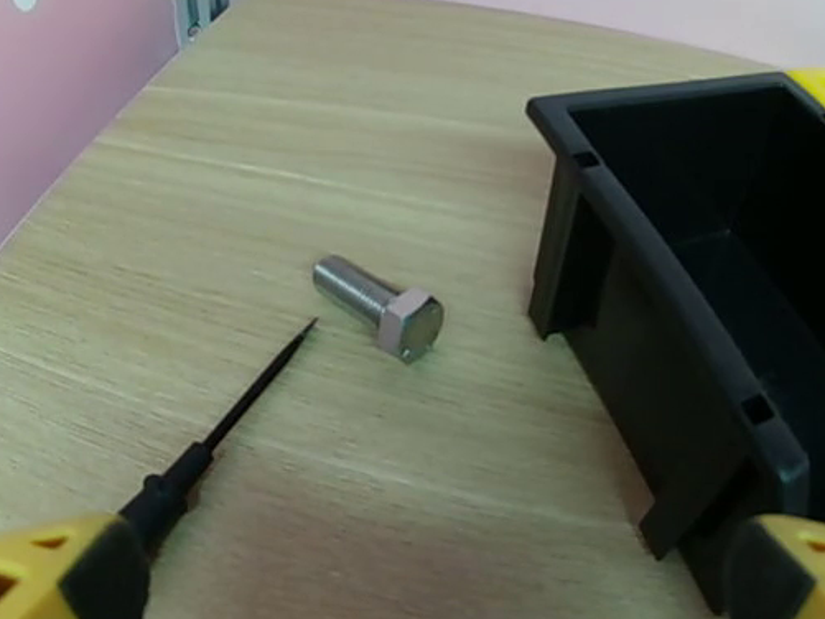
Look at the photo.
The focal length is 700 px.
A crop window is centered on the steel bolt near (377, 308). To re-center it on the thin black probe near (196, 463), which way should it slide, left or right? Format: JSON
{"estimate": "left"}
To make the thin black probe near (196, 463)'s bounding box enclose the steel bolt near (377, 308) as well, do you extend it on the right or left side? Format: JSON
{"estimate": "right"}
